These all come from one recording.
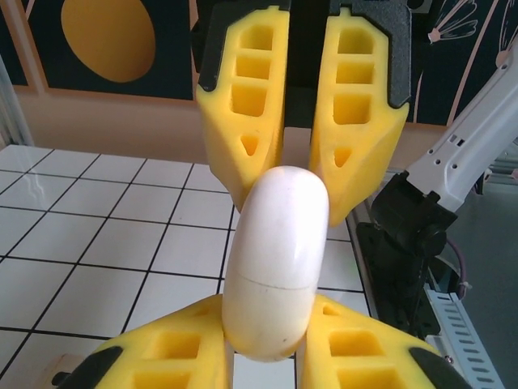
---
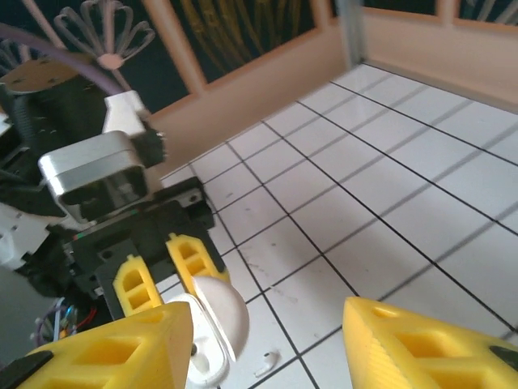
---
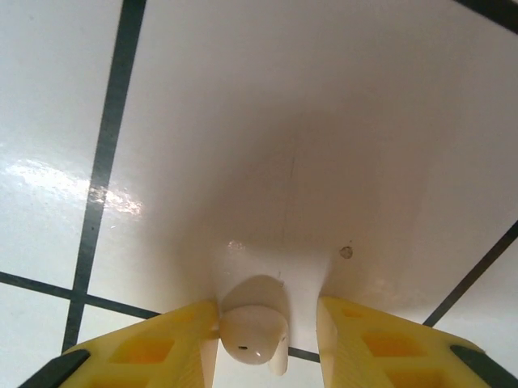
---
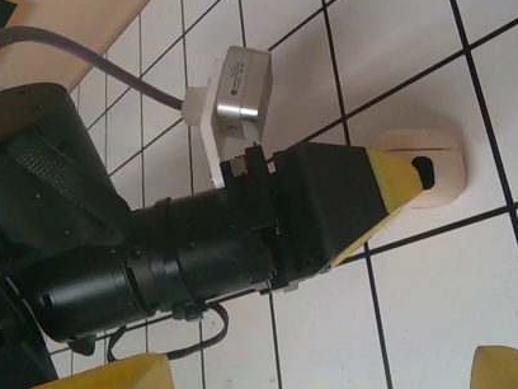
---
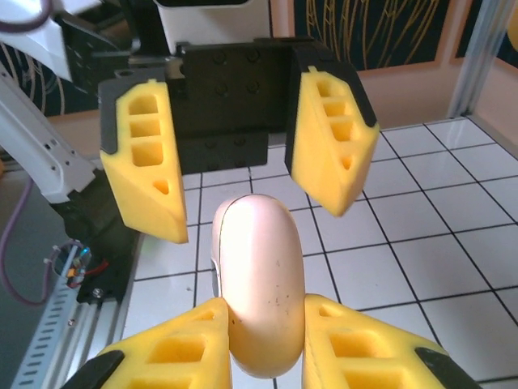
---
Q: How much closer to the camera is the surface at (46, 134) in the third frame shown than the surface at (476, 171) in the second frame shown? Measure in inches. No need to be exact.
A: 16 inches
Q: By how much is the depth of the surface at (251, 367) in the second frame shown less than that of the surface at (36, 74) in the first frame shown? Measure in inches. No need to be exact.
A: 11 inches
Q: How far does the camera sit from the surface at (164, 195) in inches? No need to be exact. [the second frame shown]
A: 9 inches
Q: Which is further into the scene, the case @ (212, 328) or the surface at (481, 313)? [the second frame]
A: The surface at (481, 313)
